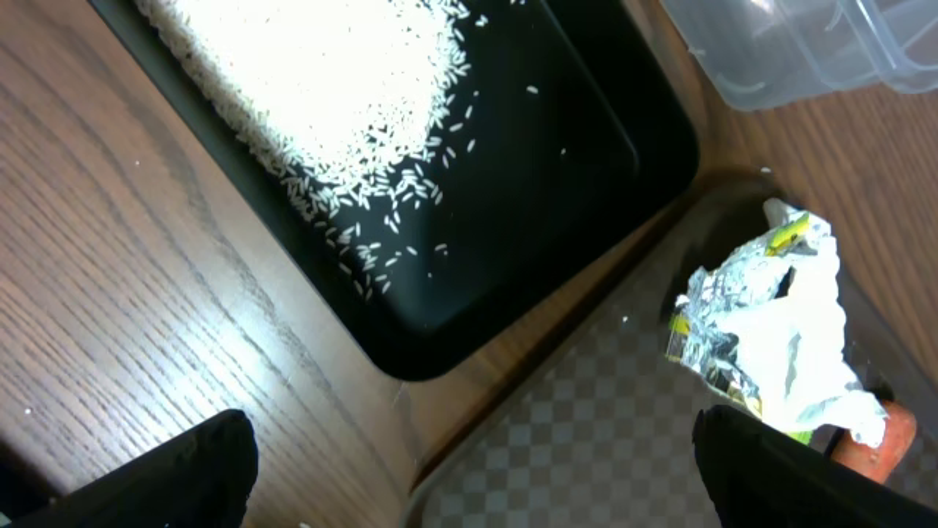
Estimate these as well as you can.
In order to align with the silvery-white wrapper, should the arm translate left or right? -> right
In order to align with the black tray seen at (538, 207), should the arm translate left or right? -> right
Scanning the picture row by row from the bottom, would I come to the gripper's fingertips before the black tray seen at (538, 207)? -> yes
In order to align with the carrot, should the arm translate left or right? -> right
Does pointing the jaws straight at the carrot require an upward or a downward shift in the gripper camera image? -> down
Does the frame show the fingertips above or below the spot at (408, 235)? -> below
